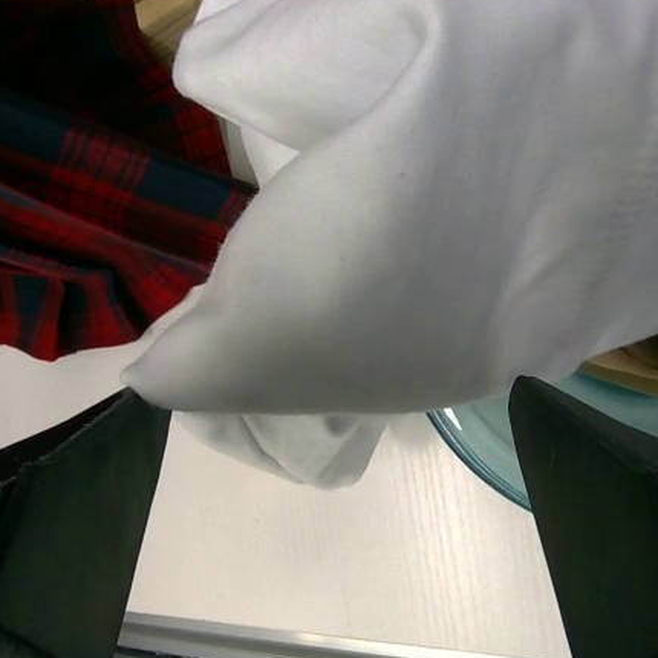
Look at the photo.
[request] If the white cloth at (525, 150) stays put, which way does the plaid shirt at (39, 184) go to reach it, right or left?
[reply] right
[request] Would 1.5 cm of travel straight ahead put the fingertips short of the white cloth at (525, 150)? Reply YES or NO.
[reply] YES
[request] To end up at the plaid shirt at (39, 184), does the white cloth at (525, 150) have to move farther from the camera or closer to it?
[reply] farther
